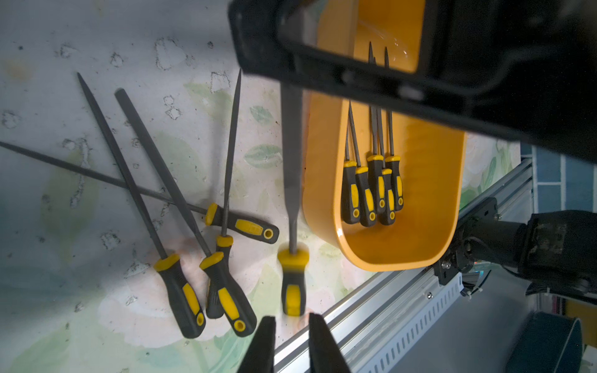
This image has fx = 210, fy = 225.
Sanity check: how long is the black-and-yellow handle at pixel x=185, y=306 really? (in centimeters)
Approx. 5.8 cm.
